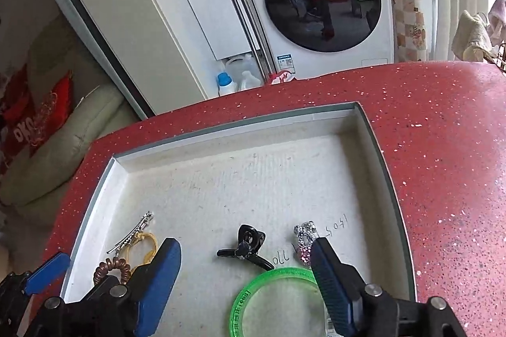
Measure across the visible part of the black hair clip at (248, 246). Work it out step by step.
Real span ≈ 2.4 cm
Edge pixels: (245, 260), (254, 228)
Apparent span = √((254 - 245)² + (260 - 228)²) = 33 px
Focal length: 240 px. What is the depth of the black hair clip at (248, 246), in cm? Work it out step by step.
Depth = focal length × real span / apparent span = 240 × 2.4 / 33 = 17.5 cm
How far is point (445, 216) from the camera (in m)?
0.141
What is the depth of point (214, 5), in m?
0.846
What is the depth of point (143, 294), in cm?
7.3
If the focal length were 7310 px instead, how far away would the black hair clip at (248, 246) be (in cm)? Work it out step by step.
Depth = focal length × real span / apparent span = 7310 × 2.4 / 33 = 531.6 cm
